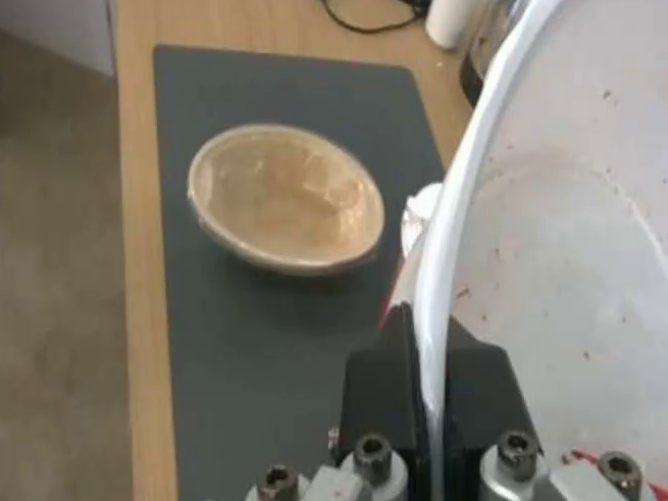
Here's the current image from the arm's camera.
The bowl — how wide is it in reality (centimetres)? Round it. around 16 cm
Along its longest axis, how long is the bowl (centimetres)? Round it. around 22 cm
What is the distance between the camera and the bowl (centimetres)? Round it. around 61 cm
